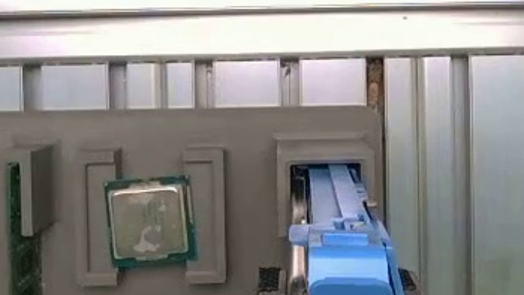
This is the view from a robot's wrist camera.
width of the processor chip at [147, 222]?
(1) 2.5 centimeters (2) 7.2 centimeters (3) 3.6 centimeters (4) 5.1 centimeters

(3)

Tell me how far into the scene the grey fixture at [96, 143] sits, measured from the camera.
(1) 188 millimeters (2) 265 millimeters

(2)

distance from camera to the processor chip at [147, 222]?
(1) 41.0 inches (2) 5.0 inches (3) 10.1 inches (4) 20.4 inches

(3)

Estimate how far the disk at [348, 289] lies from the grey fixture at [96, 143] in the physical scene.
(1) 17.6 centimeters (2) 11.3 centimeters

(1)

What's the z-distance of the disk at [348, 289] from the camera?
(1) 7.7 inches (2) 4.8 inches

(2)

